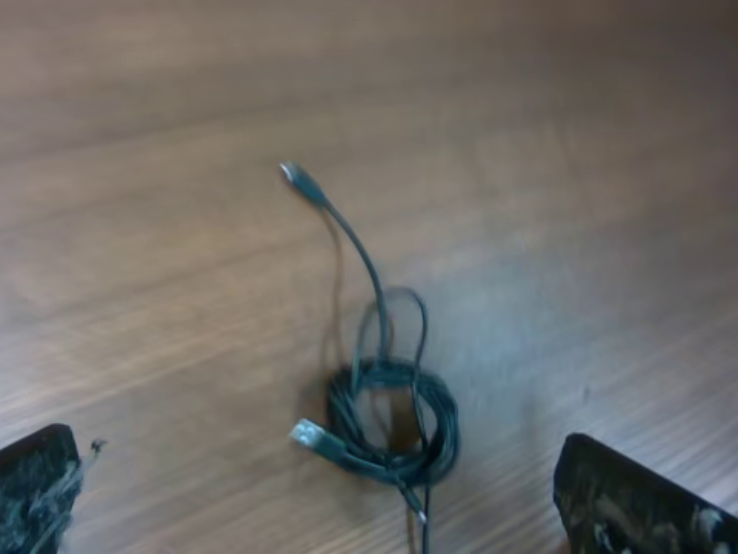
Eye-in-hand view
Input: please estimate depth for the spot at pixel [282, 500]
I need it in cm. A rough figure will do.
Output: 29 centimeters
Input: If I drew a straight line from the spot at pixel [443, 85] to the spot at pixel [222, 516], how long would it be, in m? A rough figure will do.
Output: 0.36 meters
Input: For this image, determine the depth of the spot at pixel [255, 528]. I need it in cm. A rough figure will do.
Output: 28 centimeters
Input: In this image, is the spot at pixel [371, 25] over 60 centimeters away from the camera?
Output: no
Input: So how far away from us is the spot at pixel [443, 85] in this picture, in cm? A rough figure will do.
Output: 43 centimeters
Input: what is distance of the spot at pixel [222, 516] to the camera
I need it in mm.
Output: 272 millimeters
